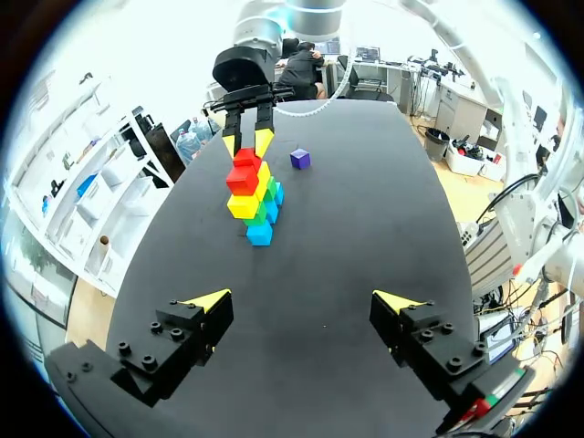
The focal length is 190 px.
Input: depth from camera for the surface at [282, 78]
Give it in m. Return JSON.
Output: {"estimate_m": 1.590}
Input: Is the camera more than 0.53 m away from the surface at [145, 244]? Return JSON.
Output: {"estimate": false}
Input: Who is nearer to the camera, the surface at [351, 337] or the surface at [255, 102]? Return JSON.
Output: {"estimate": "surface at [351, 337]"}
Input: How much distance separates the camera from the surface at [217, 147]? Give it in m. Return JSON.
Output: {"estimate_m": 0.547}
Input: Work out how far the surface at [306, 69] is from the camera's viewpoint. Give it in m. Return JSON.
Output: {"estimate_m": 1.513}
